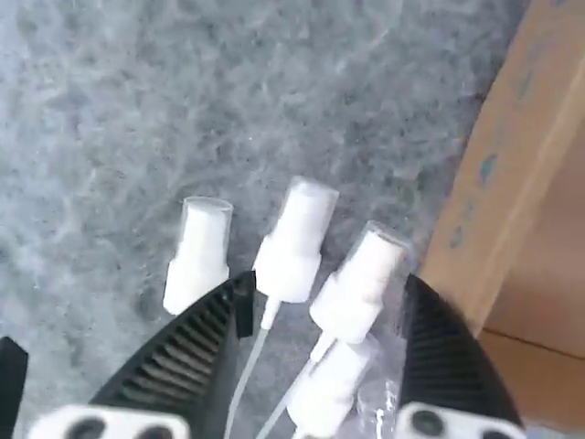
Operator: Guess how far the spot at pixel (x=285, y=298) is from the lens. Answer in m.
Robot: 0.144 metres
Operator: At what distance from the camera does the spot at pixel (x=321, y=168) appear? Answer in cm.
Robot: 15.1 centimetres
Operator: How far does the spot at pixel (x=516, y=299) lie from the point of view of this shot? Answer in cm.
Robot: 15.3 centimetres
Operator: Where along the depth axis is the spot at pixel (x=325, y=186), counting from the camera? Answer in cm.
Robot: 15.2 centimetres
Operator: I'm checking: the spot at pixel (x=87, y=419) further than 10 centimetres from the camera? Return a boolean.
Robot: false
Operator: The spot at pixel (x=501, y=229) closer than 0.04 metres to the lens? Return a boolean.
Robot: false
